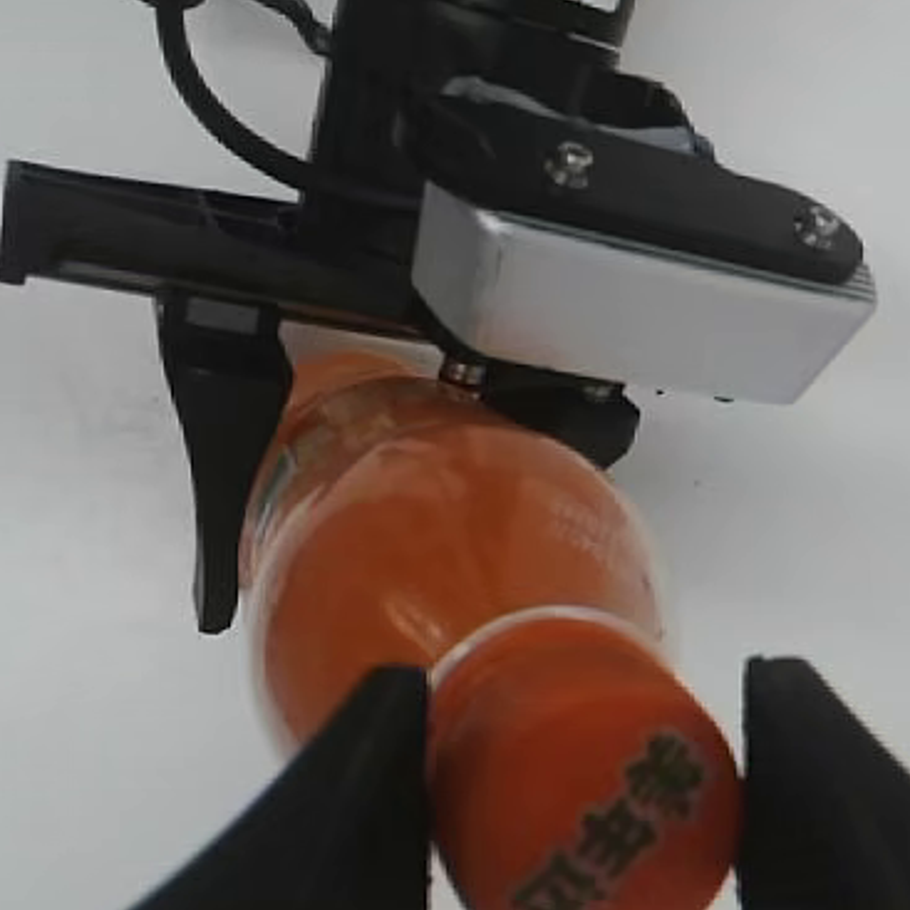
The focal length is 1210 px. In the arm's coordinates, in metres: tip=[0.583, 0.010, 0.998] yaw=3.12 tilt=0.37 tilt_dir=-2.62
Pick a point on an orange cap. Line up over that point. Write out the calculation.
Orange cap: pixel (591, 831)
Where the gripper would land: (591, 759)
Gap right in the picture ≈ -0.004 m
Gap up in the picture ≈ -0.002 m
Picture right, in the arm's axes = (cos(yaw), sin(yaw)) = (cos(3.12), sin(3.12)) = (-1.000, 0.022)
Picture up, in the arm's axes = (-sin(yaw), cos(yaw)) = (-0.022, -1.000)
Move = gap right × picture right + gap up × picture up = -0.004 × (-1.000, 0.022) + (-0.002) × (-0.022, -1.000) = (0.004, 0.002) m
New position = tip + move = (0.583, 0.010) + (0.004, 0.002) = (0.587, 0.012) m
Distance to move = √(0.004² + 0.002²) = 0.004 m
Lined up to begin with (within 0.02 m)? 0.004 < 0.02, so yes
